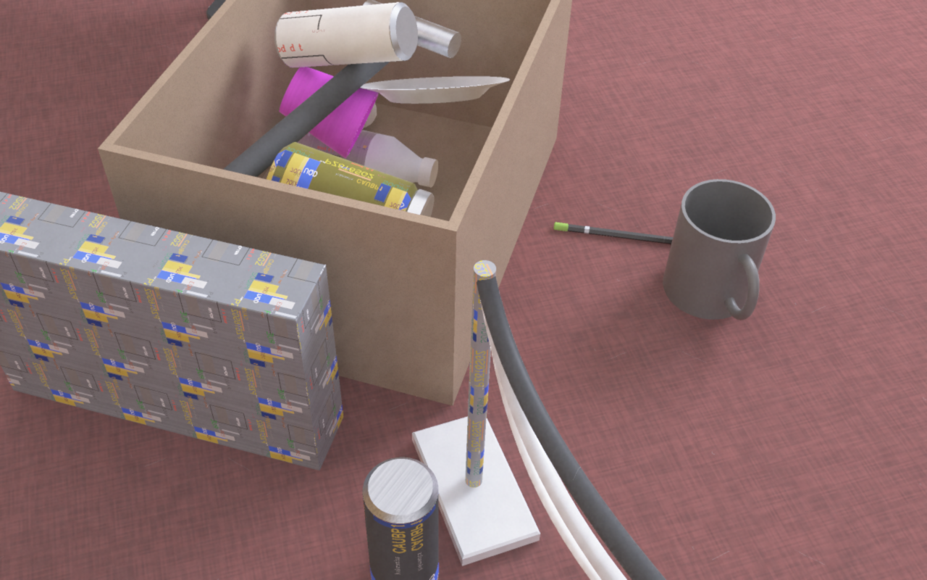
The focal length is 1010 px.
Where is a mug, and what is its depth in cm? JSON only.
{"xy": [713, 262], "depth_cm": 93.1}
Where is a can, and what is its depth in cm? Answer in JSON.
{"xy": [402, 520], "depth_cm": 68.4}
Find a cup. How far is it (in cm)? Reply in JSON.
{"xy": [337, 120], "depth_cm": 99.5}
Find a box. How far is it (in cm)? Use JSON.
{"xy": [169, 330], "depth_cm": 77.0}
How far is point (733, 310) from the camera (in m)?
0.955
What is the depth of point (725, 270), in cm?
93.5
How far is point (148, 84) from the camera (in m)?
1.223
